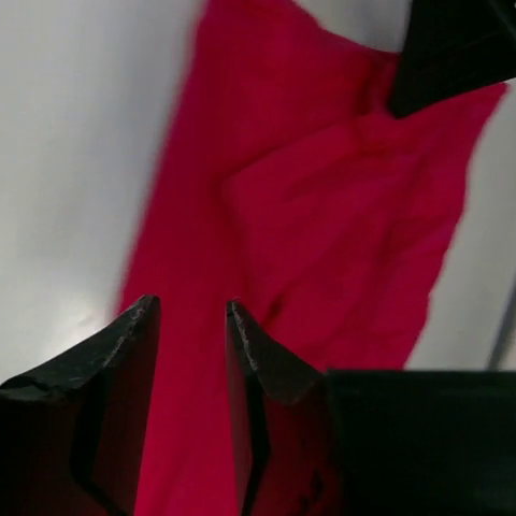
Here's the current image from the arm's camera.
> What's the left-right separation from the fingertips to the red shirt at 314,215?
3.2 inches to the right.
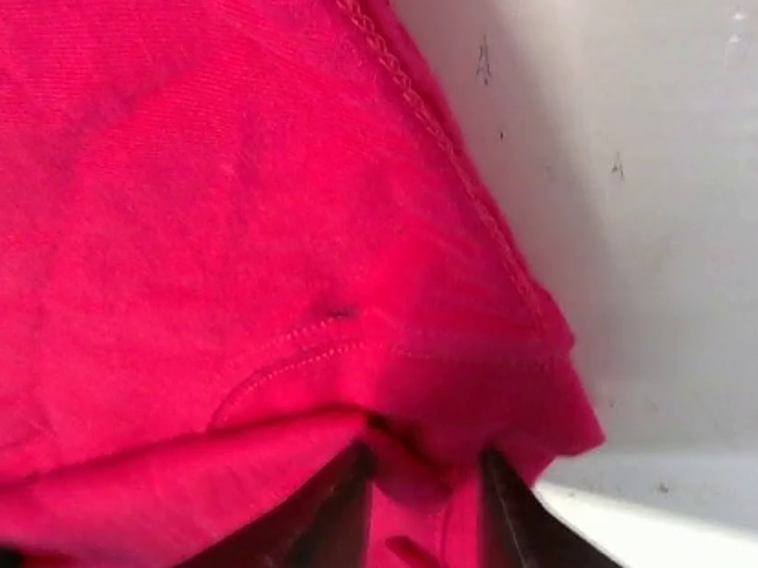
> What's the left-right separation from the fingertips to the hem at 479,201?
0.4 inches to the right.
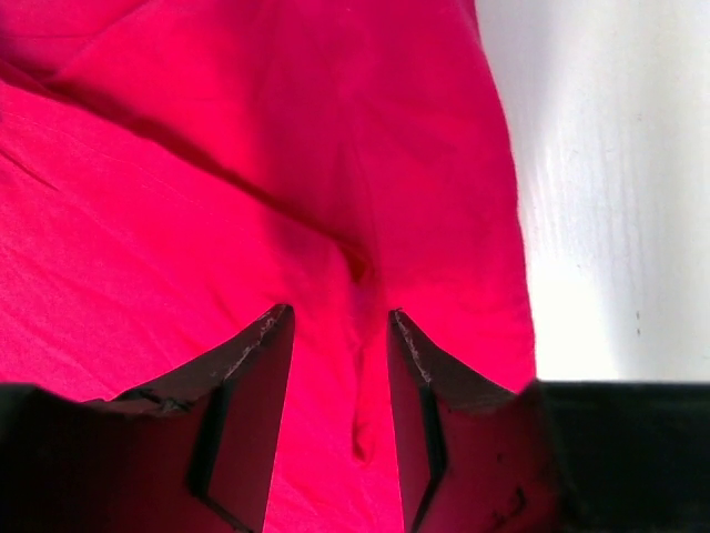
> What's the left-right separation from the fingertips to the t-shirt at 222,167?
1.9 inches to the left.
